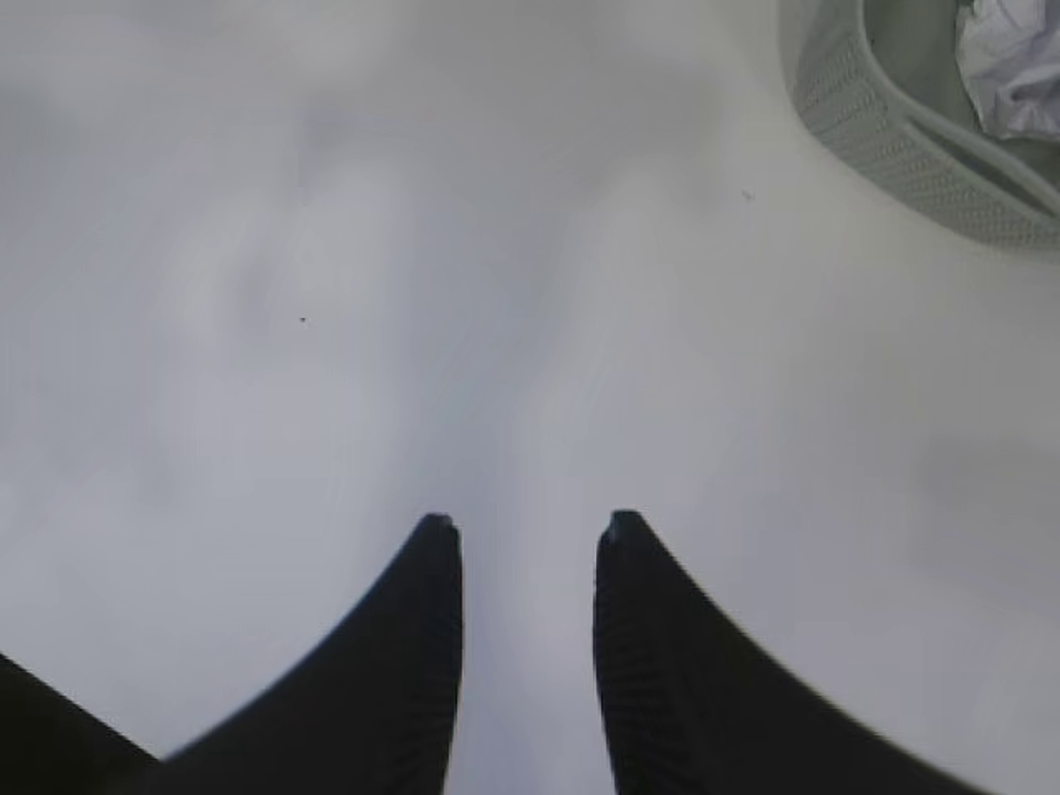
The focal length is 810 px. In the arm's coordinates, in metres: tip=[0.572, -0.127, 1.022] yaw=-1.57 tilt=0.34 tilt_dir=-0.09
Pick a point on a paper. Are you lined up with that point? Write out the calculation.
Paper: pixel (1011, 58)
Spot straight below the gripper: (499, 377)
Error right in the picture ≈ 0.208 m
Error up in the picture ≈ 0.131 m
Picture right, in the arm's axes = (cos(yaw), sin(yaw)) = (cos(-1.57), sin(-1.57)) = (0.001, -1.000)
Picture up, in the arm's axes = (-sin(yaw), cos(yaw)) = (1.000, 0.001)
Move = error right × picture right + error up × picture up = 0.208 × (0.001, -1.000) + 0.131 × (1.000, 0.001) = (0.131, -0.208) m
New position = tip + move = (0.572, -0.127) + (0.131, -0.208) = (0.703, -0.335) m
Distance to move = √(0.131² + (-0.208)²) = 0.246 m
Lined up (within 0.02 m)? 0.246 ≥ 0.02, so no
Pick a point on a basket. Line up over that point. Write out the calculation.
Basket: pixel (903, 125)
Spot straight below the gripper: (499, 377)
Error right in the picture ≈ 0.133 m
Error up in the picture ≈ 0.092 m
Picture right, in the arm's axes = (cos(yaw), sin(yaw)) = (cos(-1.57), sin(-1.57)) = (0.001, -1.000)
Picture up, in the arm's axes = (-sin(yaw), cos(yaw)) = (1.000, 0.001)
Move = error right × picture right + error up × picture up = 0.133 × (0.001, -1.000) + 0.092 × (1.000, 0.001) = (0.092, -0.133) m
New position = tip + move = (0.572, -0.127) + (0.092, -0.133) = (0.664, -0.260) m
Distance to move = √(0.092² + (-0.133)²) = 0.162 m
Lined up to begin with (within 0.02 m)? 0.162 ≥ 0.02, so no
